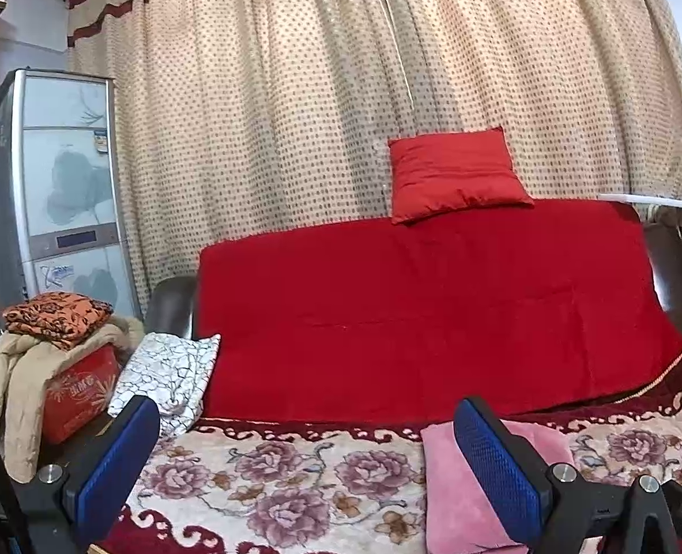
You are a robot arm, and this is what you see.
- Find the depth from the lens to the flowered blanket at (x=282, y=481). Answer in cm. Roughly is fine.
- ~56 cm
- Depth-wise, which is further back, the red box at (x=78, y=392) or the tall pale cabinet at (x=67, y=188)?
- the tall pale cabinet
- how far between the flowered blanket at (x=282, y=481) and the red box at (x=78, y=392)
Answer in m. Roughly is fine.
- ~0.56 m
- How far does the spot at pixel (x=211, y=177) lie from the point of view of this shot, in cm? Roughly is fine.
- ~123 cm
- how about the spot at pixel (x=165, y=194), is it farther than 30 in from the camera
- yes
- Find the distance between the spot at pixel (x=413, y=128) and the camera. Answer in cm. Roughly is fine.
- ~115 cm
